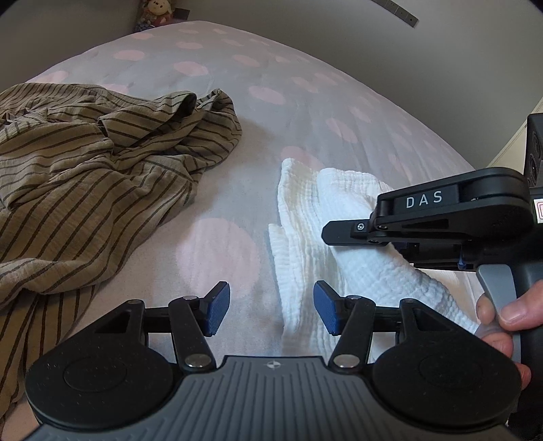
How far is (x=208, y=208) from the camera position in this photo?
8.78 inches

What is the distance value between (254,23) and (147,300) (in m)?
1.86

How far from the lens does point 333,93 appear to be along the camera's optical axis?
58.2 cm

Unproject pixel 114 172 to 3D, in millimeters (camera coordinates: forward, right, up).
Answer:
(170, -127, 44)

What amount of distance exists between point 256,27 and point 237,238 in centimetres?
178.7

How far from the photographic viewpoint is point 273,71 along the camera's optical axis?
1.687ft

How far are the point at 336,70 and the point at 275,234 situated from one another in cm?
93.1

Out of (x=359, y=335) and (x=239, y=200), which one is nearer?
(x=359, y=335)

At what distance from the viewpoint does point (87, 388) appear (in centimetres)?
4.0

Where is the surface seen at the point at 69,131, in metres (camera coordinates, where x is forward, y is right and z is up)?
(0.151, -0.174, 0.082)

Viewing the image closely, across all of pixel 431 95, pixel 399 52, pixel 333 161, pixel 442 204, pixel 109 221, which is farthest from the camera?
pixel 431 95

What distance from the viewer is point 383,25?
3.906ft

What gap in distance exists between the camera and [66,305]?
0.370 feet

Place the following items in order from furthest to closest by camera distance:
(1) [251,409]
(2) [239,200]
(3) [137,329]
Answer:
(2) [239,200] > (3) [137,329] > (1) [251,409]

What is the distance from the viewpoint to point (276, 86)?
0.46m

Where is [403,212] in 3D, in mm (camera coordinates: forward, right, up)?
(120, 68, 8)

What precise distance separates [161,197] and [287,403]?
0.20 meters

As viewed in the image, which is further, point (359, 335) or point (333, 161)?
point (333, 161)

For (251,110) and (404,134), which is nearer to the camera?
(251,110)

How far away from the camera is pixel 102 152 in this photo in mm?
174

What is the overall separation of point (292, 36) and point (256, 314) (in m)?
1.82

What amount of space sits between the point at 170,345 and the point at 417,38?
6.803 ft

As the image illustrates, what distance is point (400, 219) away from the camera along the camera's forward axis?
12.0 cm
